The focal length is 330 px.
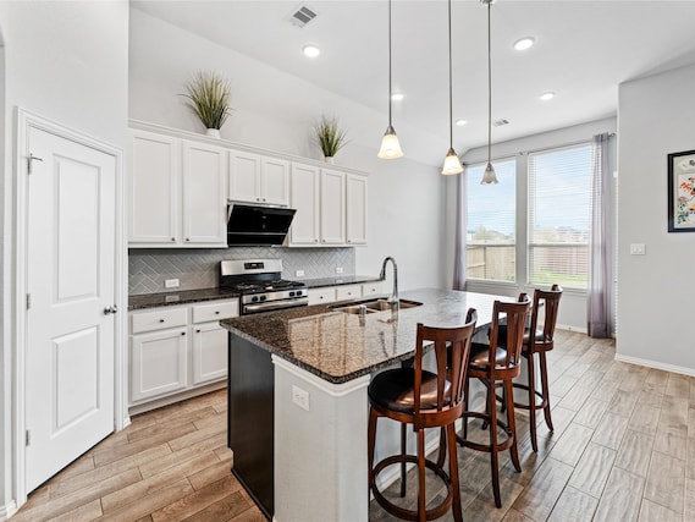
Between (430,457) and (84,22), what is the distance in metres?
3.65

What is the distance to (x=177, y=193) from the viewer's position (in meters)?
3.06

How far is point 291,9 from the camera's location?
8.67ft

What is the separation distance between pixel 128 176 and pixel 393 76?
2.87 m

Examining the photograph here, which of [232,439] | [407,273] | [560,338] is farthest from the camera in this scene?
[407,273]

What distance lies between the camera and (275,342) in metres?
1.59

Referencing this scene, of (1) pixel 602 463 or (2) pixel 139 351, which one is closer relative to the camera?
(1) pixel 602 463

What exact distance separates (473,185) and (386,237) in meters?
2.24

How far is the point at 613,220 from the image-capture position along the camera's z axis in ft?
16.0

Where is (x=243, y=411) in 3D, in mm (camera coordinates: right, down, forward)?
(-603, 872, 1924)

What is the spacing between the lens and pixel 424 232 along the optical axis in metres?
6.49

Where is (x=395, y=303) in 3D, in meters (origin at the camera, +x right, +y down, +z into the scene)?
(0.37, 0.33, 2.57)

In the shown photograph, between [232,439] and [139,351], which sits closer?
[232,439]

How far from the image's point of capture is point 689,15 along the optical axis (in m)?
2.75

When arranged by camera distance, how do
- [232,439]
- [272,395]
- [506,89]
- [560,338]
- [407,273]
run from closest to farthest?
1. [272,395]
2. [232,439]
3. [506,89]
4. [560,338]
5. [407,273]

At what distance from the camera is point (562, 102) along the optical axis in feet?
14.5

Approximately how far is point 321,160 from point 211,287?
86.0 inches

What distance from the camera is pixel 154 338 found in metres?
2.73

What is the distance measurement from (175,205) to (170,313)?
0.98 m

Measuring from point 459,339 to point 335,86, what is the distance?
3.58 meters

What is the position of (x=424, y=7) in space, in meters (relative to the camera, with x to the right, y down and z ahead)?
(0.62, -2.02, 2.65)

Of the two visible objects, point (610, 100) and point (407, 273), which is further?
point (407, 273)

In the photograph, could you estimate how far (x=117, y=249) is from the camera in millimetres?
2503
